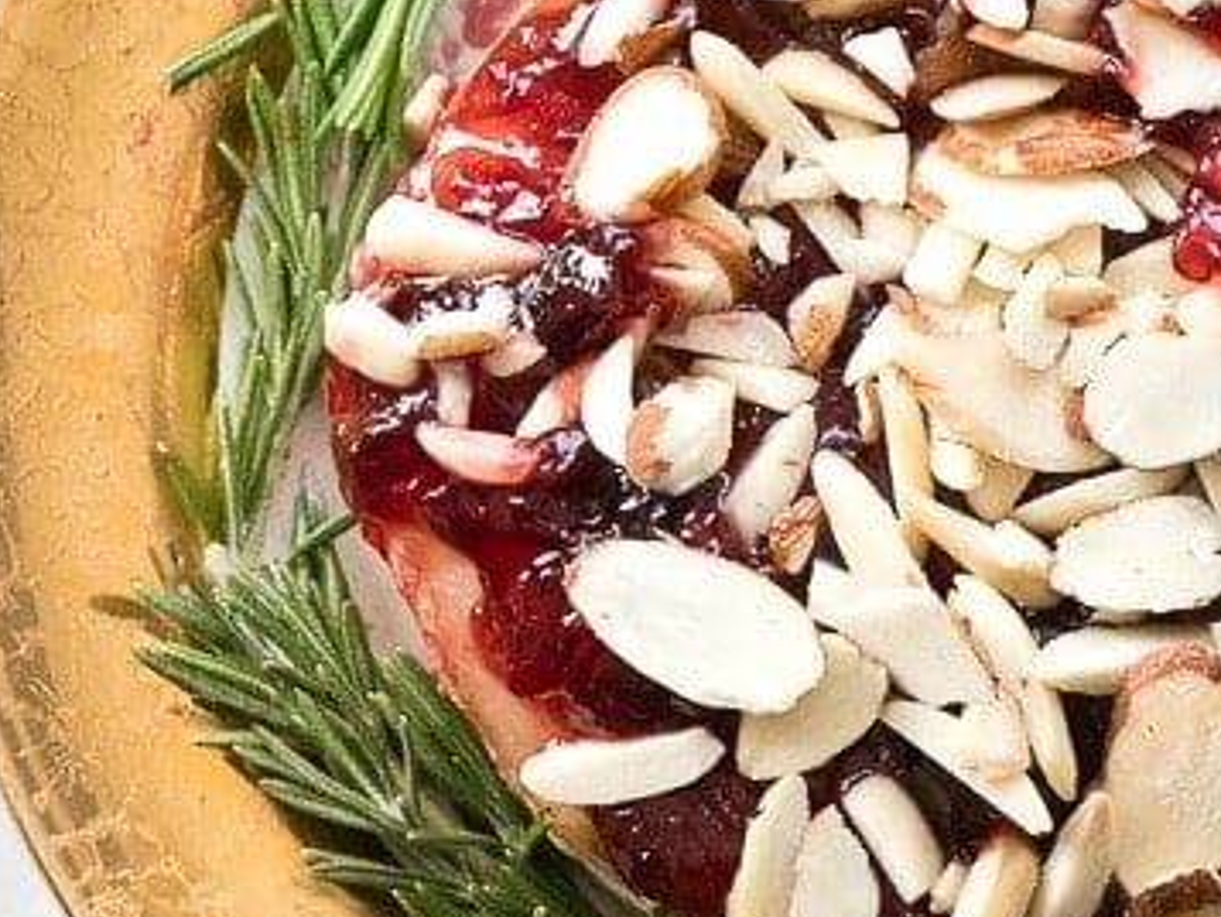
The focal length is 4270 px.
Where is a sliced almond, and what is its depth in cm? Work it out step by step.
Pixel: (696, 621)
Edges: (569, 562), (819, 675)
Apparent size = √((819 - 569)² + (675 - 562)²) = 274 px
Physical size ≈ 2.5 cm
Depth = focal length · physical size / apparent size = 4270 · 2.5 / 274 = 39.0 cm
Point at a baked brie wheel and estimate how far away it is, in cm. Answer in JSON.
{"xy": [993, 405], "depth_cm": 38.9}
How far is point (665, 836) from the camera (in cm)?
39.2
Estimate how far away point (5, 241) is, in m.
0.409
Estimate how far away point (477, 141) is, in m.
0.399
